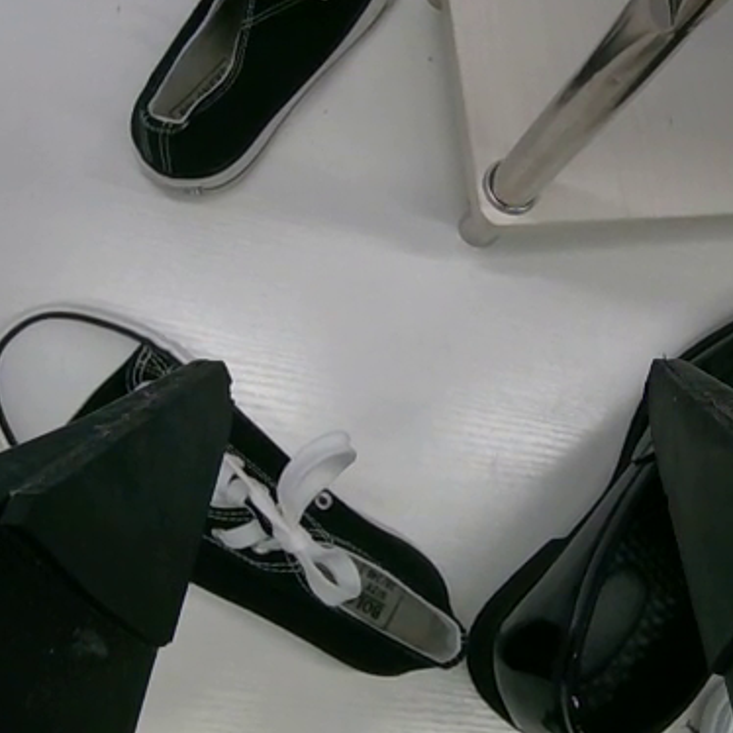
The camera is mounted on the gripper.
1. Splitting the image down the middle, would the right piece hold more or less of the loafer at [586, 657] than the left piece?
More.
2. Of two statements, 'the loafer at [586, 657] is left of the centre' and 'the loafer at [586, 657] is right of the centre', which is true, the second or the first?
The second.
